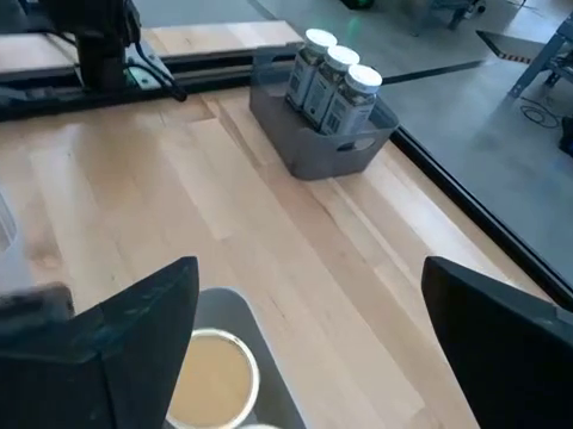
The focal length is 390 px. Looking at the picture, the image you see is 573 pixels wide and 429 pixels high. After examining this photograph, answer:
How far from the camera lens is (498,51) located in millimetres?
3484

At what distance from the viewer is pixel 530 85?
10.385 feet

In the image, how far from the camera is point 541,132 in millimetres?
2711

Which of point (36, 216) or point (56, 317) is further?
point (36, 216)

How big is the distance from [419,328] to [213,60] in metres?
0.494

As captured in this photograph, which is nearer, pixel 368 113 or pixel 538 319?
pixel 538 319

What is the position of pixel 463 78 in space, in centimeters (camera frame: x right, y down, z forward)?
(135.3, -104.6, 299.6)

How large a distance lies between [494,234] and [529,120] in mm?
2770

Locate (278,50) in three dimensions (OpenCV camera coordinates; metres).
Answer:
(-0.012, -0.242, 0.572)

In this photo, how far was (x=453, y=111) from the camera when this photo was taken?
2619mm

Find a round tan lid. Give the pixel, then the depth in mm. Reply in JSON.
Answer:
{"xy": [211, 380], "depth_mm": 215}

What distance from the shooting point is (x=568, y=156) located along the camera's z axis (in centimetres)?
258.9

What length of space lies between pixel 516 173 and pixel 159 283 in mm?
2627

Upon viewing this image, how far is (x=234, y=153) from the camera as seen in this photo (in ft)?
1.678

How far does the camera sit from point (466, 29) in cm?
371.0

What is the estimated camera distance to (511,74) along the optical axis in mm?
3262

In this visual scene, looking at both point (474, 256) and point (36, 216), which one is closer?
point (36, 216)

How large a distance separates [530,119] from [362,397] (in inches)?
121.82
